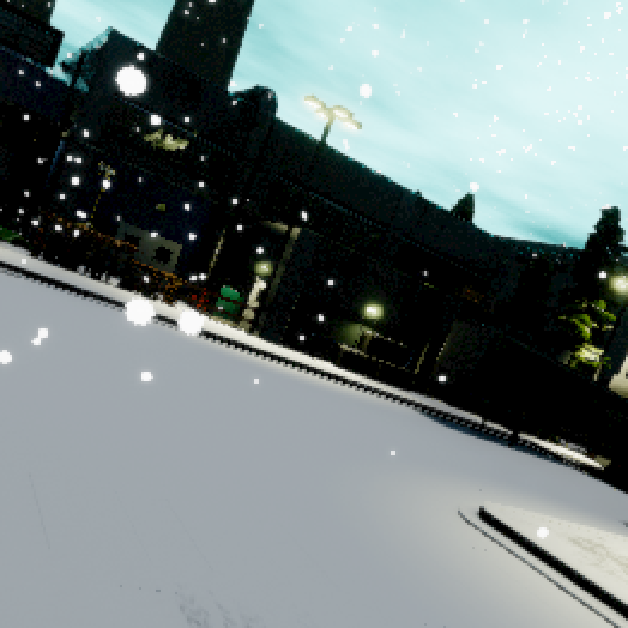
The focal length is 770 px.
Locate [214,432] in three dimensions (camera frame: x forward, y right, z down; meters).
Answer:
(13.16, -1.57, 2.08)

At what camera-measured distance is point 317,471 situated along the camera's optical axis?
13.0 m

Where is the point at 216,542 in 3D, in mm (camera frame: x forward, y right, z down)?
(7927, -952, 2398)

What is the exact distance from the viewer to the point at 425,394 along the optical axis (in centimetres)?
3688

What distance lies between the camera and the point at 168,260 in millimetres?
39832

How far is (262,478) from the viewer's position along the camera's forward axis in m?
11.2

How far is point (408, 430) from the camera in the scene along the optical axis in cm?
2336

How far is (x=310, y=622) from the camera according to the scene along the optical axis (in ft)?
21.8

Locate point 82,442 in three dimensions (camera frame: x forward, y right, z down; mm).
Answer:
(9945, -2756, 1663)

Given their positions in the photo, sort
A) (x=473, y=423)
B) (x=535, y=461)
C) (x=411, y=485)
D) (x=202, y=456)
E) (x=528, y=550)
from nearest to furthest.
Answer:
(x=202, y=456)
(x=528, y=550)
(x=411, y=485)
(x=535, y=461)
(x=473, y=423)

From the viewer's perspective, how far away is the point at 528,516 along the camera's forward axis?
1433 centimetres

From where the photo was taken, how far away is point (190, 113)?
39.1m

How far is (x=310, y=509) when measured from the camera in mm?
10435

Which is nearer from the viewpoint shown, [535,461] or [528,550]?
[528,550]

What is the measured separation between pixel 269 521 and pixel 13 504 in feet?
9.99

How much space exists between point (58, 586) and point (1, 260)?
68.3ft

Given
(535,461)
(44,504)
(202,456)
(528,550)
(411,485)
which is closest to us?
(44,504)

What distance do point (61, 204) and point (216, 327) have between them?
36.1ft

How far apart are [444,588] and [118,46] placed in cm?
3339

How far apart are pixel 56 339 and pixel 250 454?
6096mm

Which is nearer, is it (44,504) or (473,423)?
(44,504)

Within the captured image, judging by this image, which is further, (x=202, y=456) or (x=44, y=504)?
(x=202, y=456)

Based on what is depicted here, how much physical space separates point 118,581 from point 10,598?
3.14 feet
